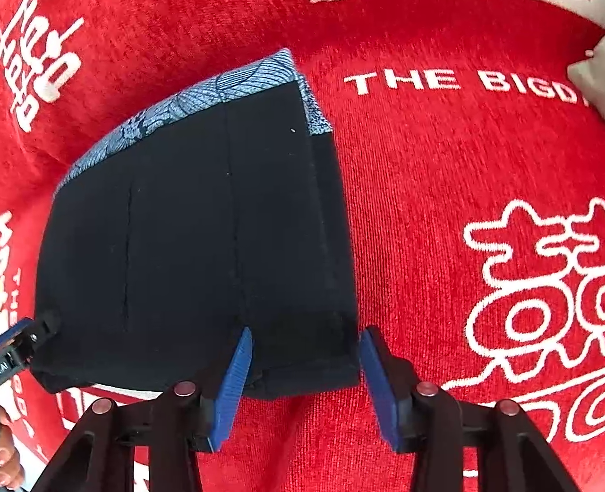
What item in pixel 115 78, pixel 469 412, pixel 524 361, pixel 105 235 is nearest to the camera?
pixel 469 412

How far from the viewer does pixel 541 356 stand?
118 millimetres

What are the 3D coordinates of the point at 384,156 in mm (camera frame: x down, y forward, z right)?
(-59, 179, 53)

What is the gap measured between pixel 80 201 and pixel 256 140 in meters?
0.153

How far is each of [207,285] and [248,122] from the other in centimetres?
8.6

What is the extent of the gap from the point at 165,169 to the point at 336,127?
0.121 m

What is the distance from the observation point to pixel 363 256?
0.541 feet

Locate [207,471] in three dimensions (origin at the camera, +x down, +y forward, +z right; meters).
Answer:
(0.159, 0.152, -0.068)

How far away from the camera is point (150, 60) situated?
0.616ft

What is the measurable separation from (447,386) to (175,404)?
135 millimetres

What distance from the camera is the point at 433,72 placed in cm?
19.1

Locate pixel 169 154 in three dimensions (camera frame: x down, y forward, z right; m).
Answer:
(-0.055, 0.154, -0.079)

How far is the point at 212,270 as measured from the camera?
0.416 ft

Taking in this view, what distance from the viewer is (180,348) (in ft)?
0.396

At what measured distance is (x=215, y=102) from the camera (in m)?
0.151

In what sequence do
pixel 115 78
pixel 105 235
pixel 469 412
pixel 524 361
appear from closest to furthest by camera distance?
pixel 469 412, pixel 524 361, pixel 105 235, pixel 115 78

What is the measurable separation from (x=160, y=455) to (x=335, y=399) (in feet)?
0.374

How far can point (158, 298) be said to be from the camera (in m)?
0.131

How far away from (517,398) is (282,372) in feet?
0.449

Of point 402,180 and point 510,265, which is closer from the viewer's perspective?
point 510,265

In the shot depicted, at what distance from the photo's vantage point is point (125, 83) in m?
0.204

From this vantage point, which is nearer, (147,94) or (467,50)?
(467,50)
